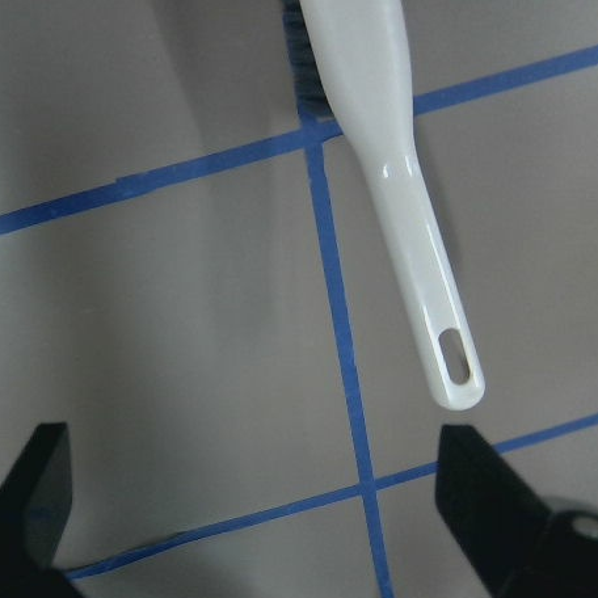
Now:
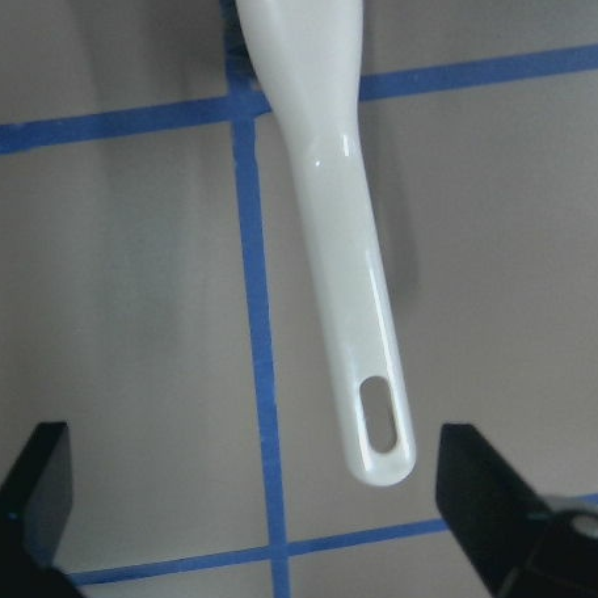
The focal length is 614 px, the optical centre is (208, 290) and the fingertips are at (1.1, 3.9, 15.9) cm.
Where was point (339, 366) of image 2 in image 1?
[420, 323]
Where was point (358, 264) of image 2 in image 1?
[426, 246]
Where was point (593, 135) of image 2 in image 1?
[586, 119]
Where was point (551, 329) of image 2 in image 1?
[568, 276]
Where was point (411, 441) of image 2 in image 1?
[479, 374]
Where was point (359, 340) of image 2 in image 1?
[435, 303]
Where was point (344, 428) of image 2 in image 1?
[428, 369]
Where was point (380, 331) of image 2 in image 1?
[449, 296]
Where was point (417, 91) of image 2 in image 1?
[445, 105]
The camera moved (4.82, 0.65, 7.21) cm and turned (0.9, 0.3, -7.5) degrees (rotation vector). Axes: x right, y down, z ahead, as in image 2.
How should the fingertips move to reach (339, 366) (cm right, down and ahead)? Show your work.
In image 1: (420, 323)
Lens distortion: small
Corrected for the turn = (420, 323) rotated by (-0.9, -0.3, 7.5) degrees = (410, 360)
Parallax in x = 410 - 339 = 71 px
Pixels from centre = 410 - 208 = 202 px
Depth = (focal length * move right - pixels from centre * move ahead) / parallax = (614 * 4.82 - 202 * 7.21) / 71 = (2959.48 - 1456.42) / 71 = 1503.06 / 71 = 21.2 cm
Right of the camera = (x - centre x) * depth / focal length = (339 - 208) * 21.2 / 614 = 4.5 cm
Down from the camera = (y - centre y) * depth / focal length = (366 - 290) * 21.2 / 614 = 2.6 cm
From the fingertips = (right, down, depth) - fingertips = (4.5, 2.6, 21.2) - (1.1, 3.9, 15.9) = (3.4, -1.3, 5.3) cm
Would closing now pinch that exact spot? no
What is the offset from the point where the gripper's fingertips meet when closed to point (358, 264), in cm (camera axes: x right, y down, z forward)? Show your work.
In image 1: (426, 246)
Lens distortion: small
Corrected for the turn = (426, 246) rotated by (-0.9, -0.3, 7.5) degrees = (425, 284)
Parallax in x = 425 - 358 = 67 px
Pixels from centre = 425 - 208 = 217 px
Depth = (focal length * move right - pixels from centre * move ahead) / parallax = (614 * 4.82 - 217 * 7.21) / 67 = (2959.48 - 1564.57) / 67 = 1394.91 / 67 = 20.8 cm
Right of the camera = (x - centre x) * depth / focal length = (358 - 208) * 20.8 / 614 = 5.1 cm
Down from the camera = (y - centre y) * depth / focal length = (264 - 290) * 20.8 / 614 = -0.9 cm
From the fingertips = (right, down, depth) - fingertips = (5.1, -0.9, 20.8) - (1.1, 3.9, 15.9) = (4.0, -4.8, 4.9) cm
Would closing now pinch that exact spot? no
